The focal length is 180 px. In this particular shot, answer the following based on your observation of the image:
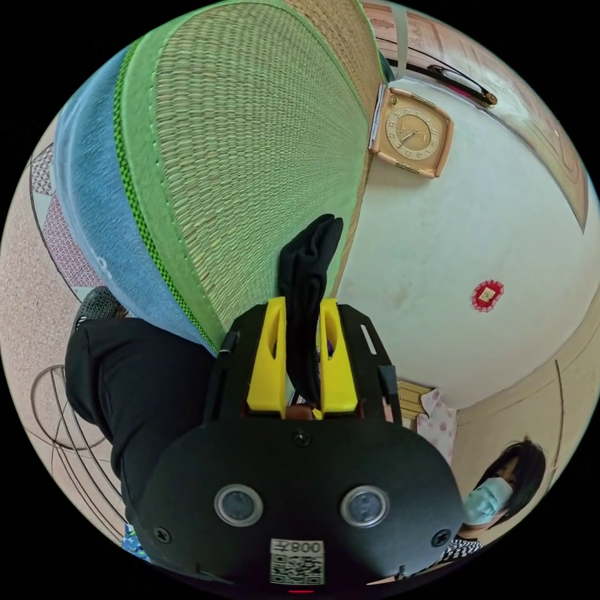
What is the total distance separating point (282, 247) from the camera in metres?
0.219
